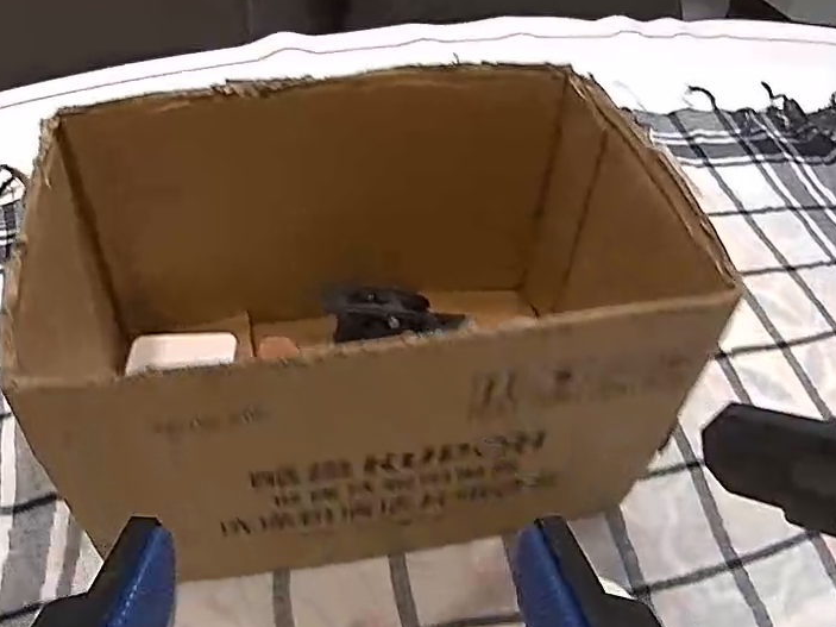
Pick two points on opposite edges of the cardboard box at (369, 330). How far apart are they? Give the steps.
Real span ~ 19.7 cm
Opposite edges: (340, 80), (395, 549)
Span in the image = sqrt((395 - 340)**2 + (549 - 80)**2) = 472 px
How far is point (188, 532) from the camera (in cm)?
26.2
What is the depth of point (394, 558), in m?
0.312
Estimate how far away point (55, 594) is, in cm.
29.8
